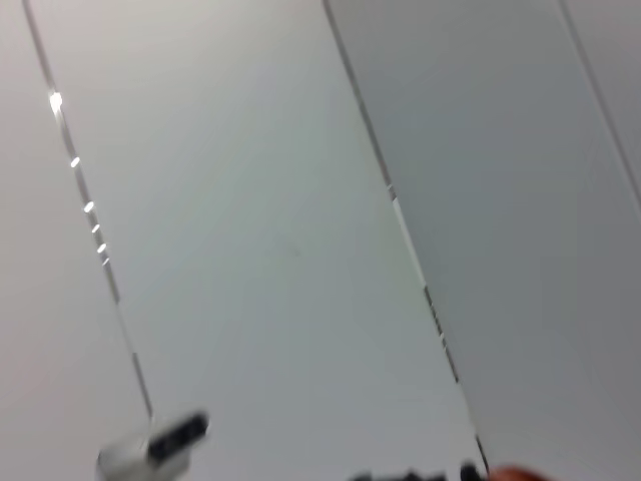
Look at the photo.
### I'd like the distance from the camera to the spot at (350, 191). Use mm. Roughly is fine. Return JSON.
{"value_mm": 848}

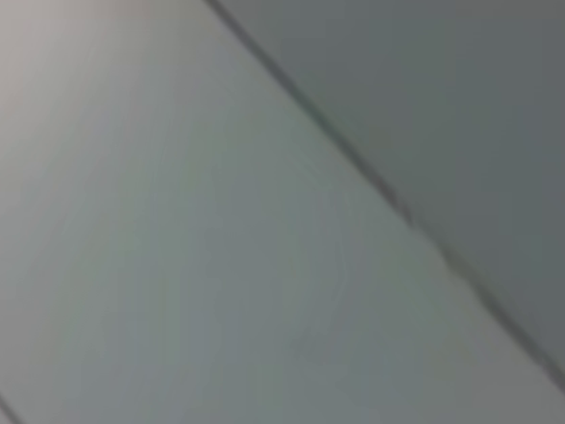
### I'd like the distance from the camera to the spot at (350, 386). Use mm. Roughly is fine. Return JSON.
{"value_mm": 733}

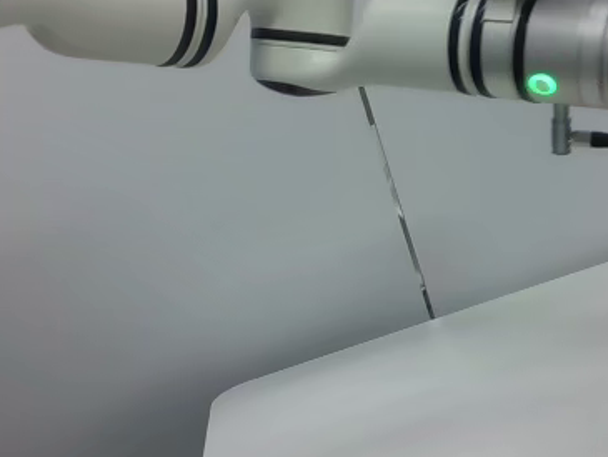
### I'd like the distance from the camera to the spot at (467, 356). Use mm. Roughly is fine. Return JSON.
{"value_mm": 722}

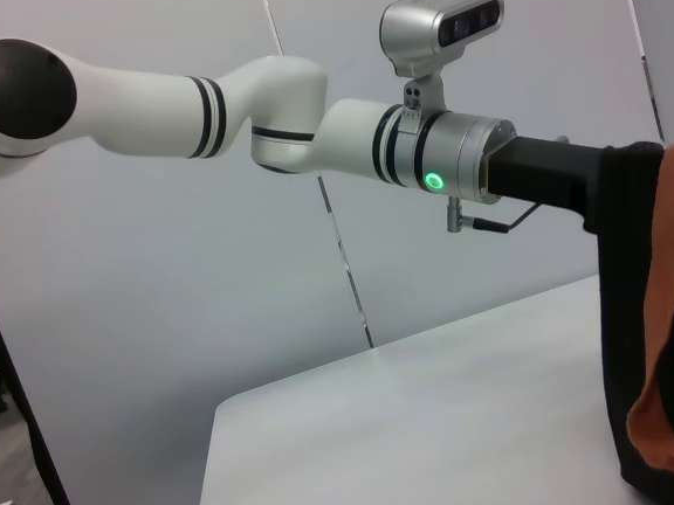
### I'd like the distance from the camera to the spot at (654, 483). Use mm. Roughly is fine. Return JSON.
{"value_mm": 395}

